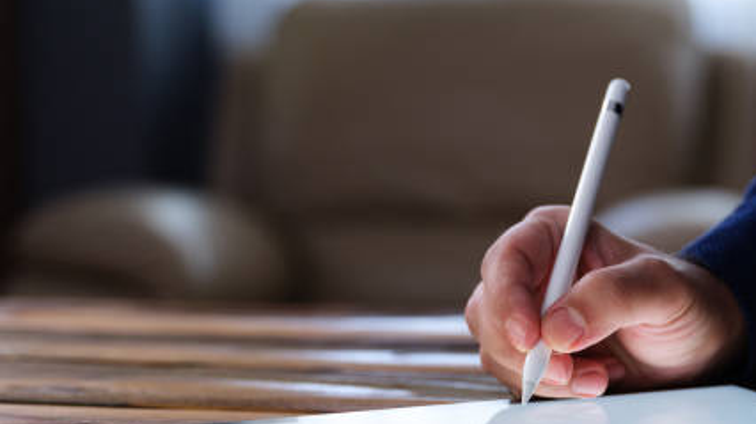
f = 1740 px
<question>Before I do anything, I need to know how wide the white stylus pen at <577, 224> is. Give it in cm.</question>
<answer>approximately 1.0cm</answer>
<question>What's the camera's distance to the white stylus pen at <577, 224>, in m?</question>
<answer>approximately 0.795m</answer>
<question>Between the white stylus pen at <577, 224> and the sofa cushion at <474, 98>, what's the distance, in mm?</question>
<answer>approximately 1621mm</answer>
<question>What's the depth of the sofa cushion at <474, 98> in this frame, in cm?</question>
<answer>approximately 239.4cm</answer>
